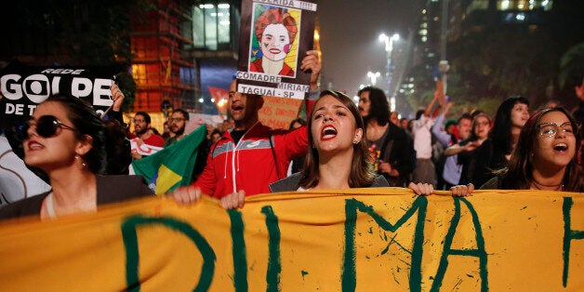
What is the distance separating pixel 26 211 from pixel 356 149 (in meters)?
1.83

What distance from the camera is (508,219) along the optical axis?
2.09 metres

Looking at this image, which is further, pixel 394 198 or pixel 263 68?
pixel 263 68

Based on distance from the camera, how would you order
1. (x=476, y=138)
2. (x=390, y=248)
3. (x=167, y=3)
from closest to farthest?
(x=390, y=248) → (x=476, y=138) → (x=167, y=3)

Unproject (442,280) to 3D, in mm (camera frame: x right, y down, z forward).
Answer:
(774, 692, 2049)

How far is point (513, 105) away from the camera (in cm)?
377

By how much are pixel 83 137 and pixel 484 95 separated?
3926cm

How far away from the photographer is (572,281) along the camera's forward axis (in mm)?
2088

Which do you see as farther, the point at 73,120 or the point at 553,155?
the point at 553,155

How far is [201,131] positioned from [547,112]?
250cm

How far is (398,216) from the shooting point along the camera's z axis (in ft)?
6.85

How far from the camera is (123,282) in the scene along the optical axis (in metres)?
1.76

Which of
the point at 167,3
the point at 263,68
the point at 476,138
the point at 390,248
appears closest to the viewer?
the point at 390,248

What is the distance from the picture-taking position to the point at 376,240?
206 centimetres

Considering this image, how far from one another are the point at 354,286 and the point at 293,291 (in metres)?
0.32

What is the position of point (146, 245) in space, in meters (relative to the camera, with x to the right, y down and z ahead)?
(-0.66, 0.45, 1.80)

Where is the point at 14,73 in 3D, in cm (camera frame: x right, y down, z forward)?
(-221, -57, 317)

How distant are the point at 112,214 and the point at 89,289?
1.07ft

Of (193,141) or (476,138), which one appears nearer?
(193,141)

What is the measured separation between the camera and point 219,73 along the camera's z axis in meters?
38.8

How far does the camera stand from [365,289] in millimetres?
2025

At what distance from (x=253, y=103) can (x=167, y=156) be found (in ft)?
2.74

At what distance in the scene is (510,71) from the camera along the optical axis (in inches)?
1153
